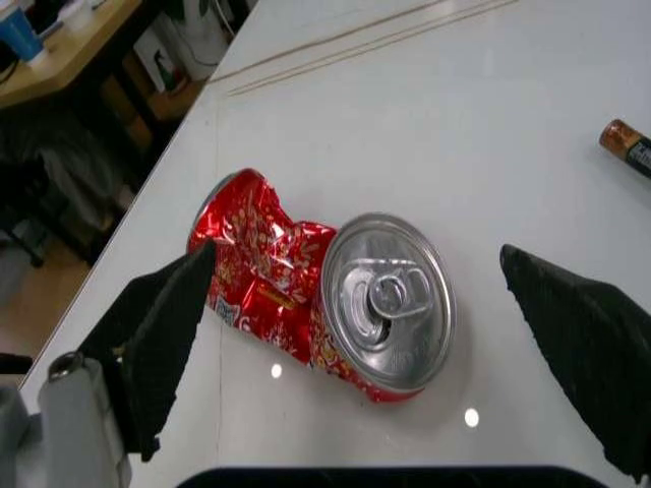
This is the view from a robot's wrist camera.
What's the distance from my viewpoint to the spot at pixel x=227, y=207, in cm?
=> roughly 16.0 cm
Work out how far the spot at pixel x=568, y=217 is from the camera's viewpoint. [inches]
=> roughly 5.5 in
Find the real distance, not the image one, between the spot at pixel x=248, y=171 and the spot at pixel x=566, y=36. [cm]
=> roughly 19.4 cm
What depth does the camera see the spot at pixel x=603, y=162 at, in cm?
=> roughly 14.6 cm
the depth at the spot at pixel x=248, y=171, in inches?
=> roughly 6.9 in
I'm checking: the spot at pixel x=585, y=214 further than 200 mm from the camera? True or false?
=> false
